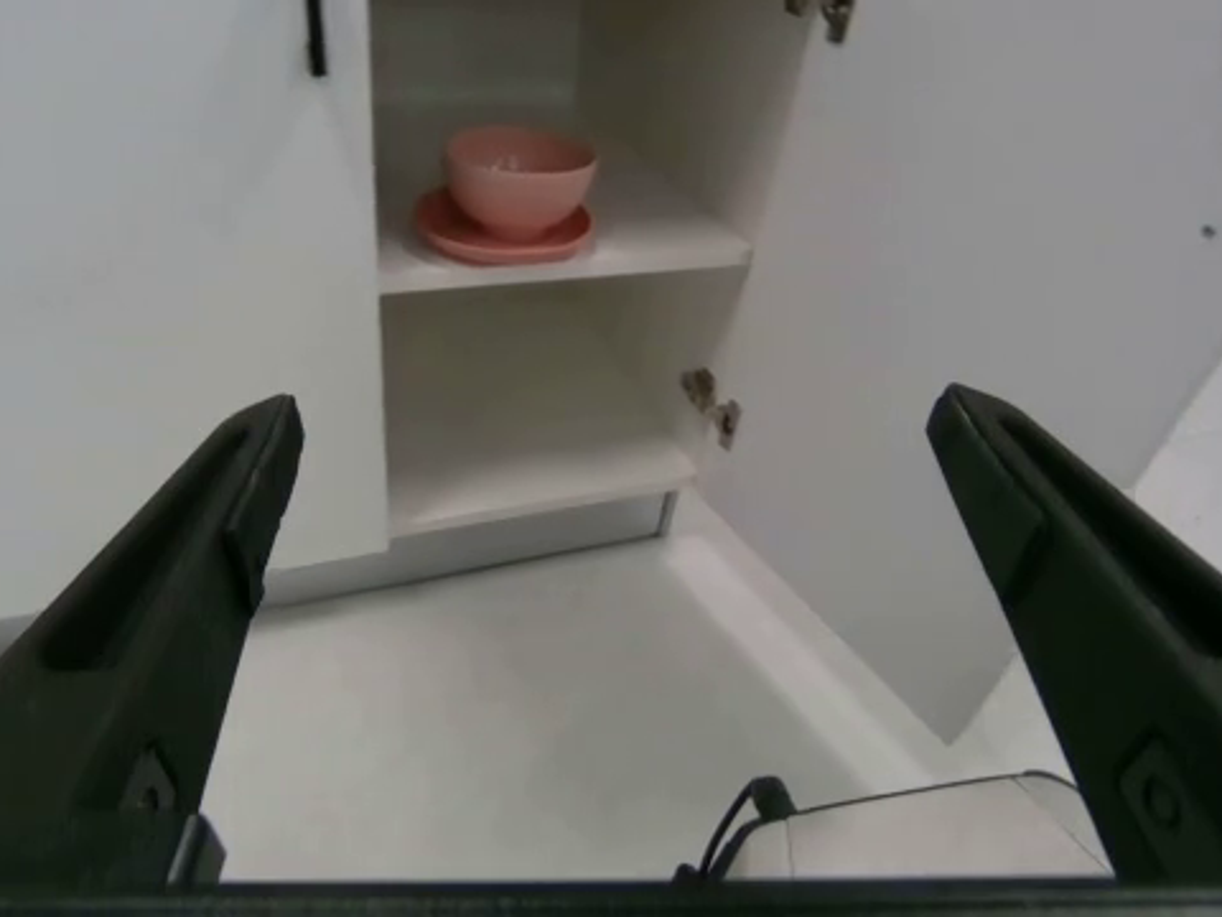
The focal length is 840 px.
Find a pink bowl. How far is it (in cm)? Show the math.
Pixel: (505, 187)
Edges: (447, 166), (582, 200)
Apparent size = sqrt((582 - 447)^2 + (200 - 166)^2) = 139 px
Actual size ≈ 12.6 cm
Depth = focal length * actual size / apparent size = 840 * 12.6 / 139 = 76.1 cm
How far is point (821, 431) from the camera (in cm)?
80.8
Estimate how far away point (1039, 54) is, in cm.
54.9
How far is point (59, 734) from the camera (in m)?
0.073
